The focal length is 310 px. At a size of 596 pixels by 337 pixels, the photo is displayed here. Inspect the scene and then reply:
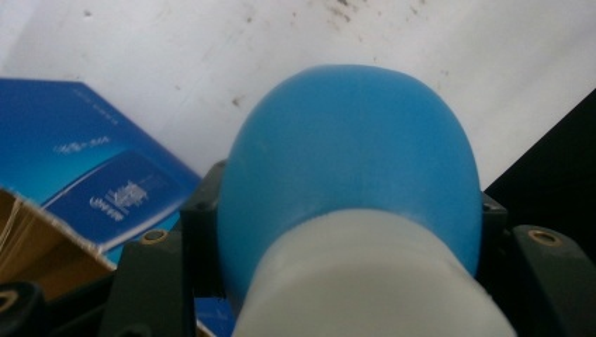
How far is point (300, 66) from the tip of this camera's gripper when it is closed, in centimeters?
20.6

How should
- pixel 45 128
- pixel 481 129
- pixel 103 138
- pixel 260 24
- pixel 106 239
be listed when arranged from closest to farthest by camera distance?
pixel 106 239
pixel 45 128
pixel 103 138
pixel 260 24
pixel 481 129

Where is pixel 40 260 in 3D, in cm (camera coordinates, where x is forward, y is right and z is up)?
(23.2, -19.8, -7.1)

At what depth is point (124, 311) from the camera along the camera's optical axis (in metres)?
0.06

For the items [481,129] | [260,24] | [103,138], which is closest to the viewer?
[103,138]

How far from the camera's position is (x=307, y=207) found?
7.5cm

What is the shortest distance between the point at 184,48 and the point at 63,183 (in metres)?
0.16

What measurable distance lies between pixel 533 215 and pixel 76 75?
19.96 inches

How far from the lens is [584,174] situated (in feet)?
1.05

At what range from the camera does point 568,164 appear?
1.039ft

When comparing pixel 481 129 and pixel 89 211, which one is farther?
pixel 481 129

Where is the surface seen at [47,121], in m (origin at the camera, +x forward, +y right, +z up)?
(0.214, -0.178, 0.033)

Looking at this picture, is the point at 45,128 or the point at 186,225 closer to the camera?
the point at 186,225

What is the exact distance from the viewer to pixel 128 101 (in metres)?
0.30

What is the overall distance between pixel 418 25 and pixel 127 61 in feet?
0.91

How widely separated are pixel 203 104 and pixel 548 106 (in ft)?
1.12

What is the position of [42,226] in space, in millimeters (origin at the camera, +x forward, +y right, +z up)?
(194, -164, -38)

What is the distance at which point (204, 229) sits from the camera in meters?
0.09

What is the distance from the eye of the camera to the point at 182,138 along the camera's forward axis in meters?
0.31

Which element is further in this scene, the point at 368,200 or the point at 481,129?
the point at 481,129

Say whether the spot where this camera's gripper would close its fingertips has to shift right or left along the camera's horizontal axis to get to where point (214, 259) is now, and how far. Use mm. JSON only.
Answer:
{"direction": "left", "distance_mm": 36}

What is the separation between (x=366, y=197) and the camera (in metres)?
0.07

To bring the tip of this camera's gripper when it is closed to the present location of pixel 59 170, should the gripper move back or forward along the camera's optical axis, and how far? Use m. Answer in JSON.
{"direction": "forward", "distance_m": 0.076}

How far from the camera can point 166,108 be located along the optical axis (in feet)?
0.99

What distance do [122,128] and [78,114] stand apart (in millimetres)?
39

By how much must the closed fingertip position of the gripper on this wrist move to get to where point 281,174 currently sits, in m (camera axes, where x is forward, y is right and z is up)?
(-0.033, -0.015, 0.005)

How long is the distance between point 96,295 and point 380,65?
281mm
